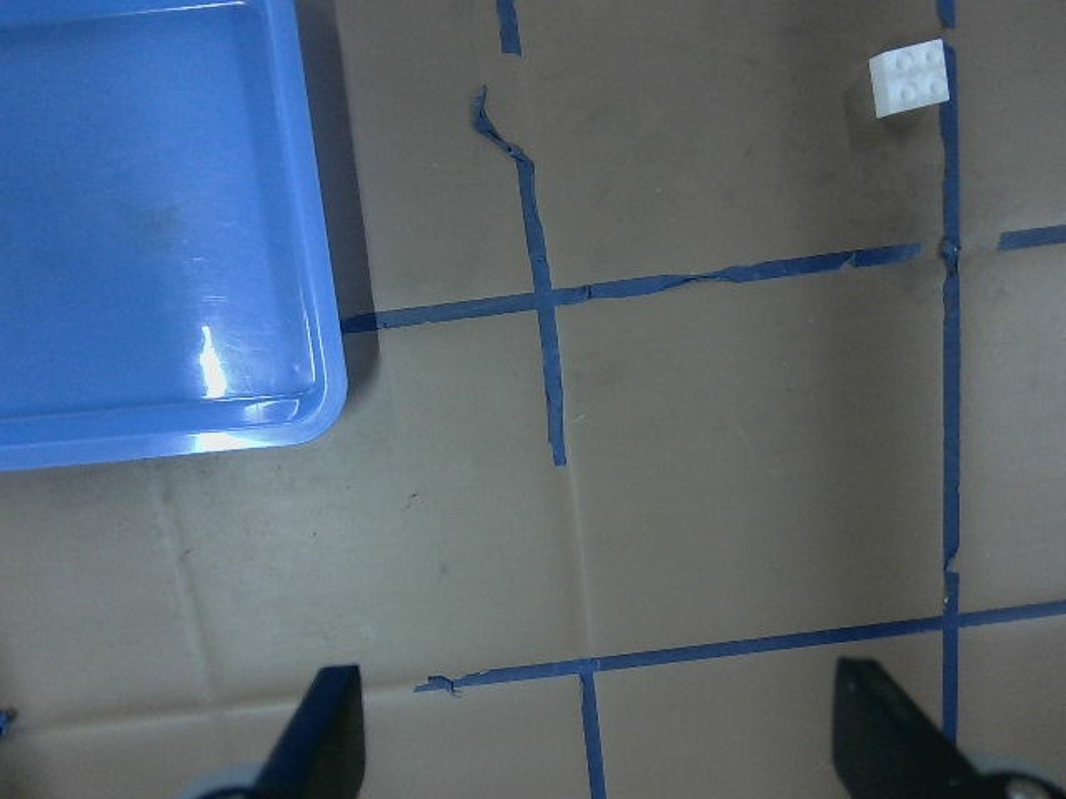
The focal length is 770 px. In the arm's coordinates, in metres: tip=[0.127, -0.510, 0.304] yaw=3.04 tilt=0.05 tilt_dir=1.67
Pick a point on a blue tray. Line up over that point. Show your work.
Blue tray: at (172, 328)
Where the gripper would land: (552, 415)
Offset right in the image ≈ -0.221 m
Offset up in the image ≈ 0.058 m
Image right, in the arm's axes = (cos(yaw), sin(yaw)) = (cos(3.04), sin(3.04)) = (-0.995, 0.101)
Image up, in the arm's axes = (-sin(yaw), cos(yaw)) = (-0.101, -0.995)
Move = offset right * image right + offset up * image up = -0.221 * (-0.995, 0.101) + 0.058 * (-0.101, -0.995) = (0.214, -0.080) m
Goal = tip + move = (0.127, -0.510) + (0.214, -0.080) = (0.341, -0.590) m
Length of the move = sqrt(0.214^2 + (-0.080)^2) = 0.228 m
Lined up already (within 0.02 m)? 0.228 >= 0.02, so no
